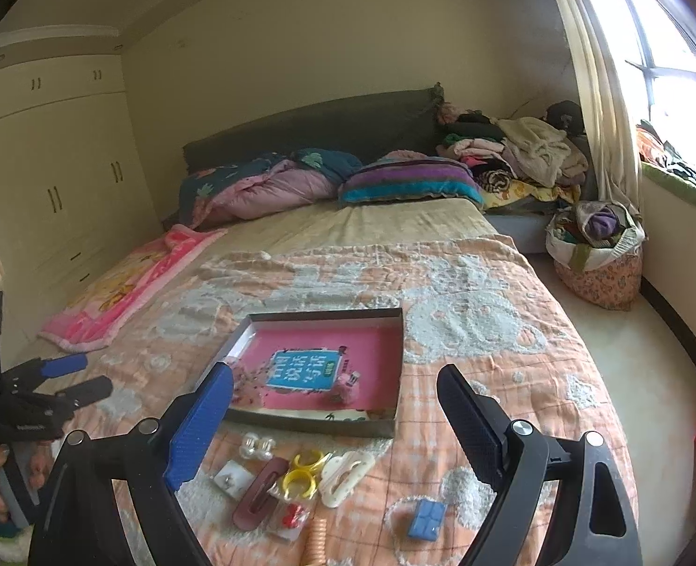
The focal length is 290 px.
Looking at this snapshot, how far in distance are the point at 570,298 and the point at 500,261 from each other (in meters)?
0.884

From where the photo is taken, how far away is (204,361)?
0.488 meters

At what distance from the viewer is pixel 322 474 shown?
0.838 feet

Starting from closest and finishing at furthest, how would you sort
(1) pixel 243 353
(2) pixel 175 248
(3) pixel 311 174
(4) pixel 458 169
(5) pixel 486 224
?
(1) pixel 243 353
(5) pixel 486 224
(2) pixel 175 248
(4) pixel 458 169
(3) pixel 311 174

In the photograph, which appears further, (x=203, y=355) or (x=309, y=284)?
(x=309, y=284)

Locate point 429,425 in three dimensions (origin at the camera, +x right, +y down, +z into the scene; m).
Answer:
(0.102, 0.174, 0.313)

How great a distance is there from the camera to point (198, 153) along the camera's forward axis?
2.070 m

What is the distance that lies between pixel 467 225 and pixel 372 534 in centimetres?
86.8

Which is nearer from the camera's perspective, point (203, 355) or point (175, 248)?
point (203, 355)

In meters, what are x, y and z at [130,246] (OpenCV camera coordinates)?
(-2.105, -0.372, 2.201)

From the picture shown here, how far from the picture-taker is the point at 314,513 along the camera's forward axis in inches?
9.34

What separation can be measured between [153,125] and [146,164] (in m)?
0.430

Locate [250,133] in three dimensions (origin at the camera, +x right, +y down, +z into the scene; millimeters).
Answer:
(-760, -1194, 1976)

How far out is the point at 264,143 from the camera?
1977mm

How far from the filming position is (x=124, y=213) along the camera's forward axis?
6.929 feet

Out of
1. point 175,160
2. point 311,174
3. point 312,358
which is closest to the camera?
point 312,358

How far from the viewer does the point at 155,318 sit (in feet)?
2.195

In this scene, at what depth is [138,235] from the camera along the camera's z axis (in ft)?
7.528

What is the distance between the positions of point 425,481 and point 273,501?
0.557 ft

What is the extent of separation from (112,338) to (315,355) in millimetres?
646

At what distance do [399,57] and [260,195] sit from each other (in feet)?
5.130

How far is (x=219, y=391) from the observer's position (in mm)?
99

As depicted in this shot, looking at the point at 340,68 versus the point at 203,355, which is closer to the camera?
the point at 203,355
